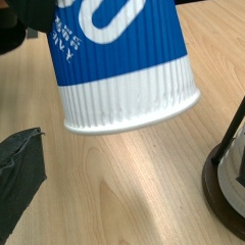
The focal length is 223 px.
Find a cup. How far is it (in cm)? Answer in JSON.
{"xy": [124, 65], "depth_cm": 9.0}
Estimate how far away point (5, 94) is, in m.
0.307
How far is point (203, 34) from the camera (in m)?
0.393
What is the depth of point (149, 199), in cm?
20.3
